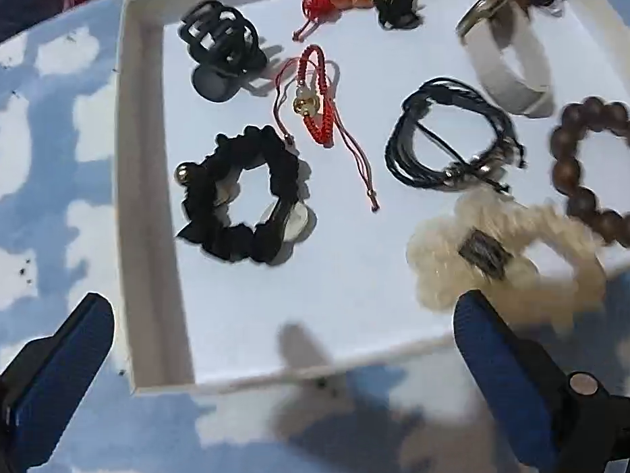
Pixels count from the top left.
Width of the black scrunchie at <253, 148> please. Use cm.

Roughly 5.7 cm.

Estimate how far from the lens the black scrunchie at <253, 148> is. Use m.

Approximately 0.213 m.

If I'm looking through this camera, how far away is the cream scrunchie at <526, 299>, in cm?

The cream scrunchie at <526, 299> sits about 14.3 cm away.

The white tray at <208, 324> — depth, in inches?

7.6 in, roughly.

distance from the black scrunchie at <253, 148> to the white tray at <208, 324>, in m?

~0.092 m

